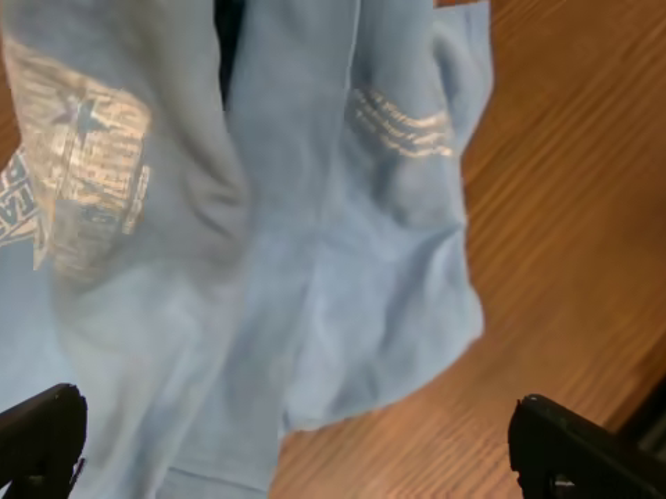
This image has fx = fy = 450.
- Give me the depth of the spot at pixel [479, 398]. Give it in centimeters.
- 30.2 cm
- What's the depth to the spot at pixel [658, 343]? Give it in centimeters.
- 34.3 cm
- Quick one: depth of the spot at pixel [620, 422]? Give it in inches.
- 12.8 in
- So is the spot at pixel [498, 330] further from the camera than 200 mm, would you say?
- yes
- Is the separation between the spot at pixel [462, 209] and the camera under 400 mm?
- yes
